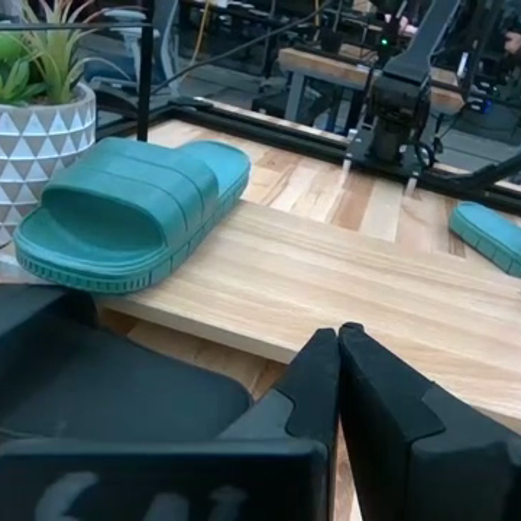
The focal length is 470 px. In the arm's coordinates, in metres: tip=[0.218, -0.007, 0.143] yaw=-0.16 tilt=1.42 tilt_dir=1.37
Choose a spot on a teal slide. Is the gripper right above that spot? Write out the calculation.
Teal slide: pixel (136, 201)
Going straight down, the gripper lands: below the picture
Error right in the picture: about -0.097 m
Error up in the picture: about 0.192 m
Picture right, in the arm's axes = (cos(yaw), sin(yaw)) = (cos(-0.16), sin(-0.16)) = (0.987, -0.159)
Picture up, in the arm's axes = (-sin(yaw), cos(yaw)) = (0.159, 0.987)
Move = error right * picture right + error up * picture up = -0.097 * (0.987, -0.159) + 0.192 * (0.159, 0.987) = (-0.065, 0.205) m
Goal = tip + move = (0.218, -0.007) + (-0.065, 0.205) = (0.153, 0.198) m
Length of the move = sqrt((-0.065)^2 + 0.205^2) = 0.215 m
Lined up (within 0.02 m)? 0.215 >= 0.02, so no
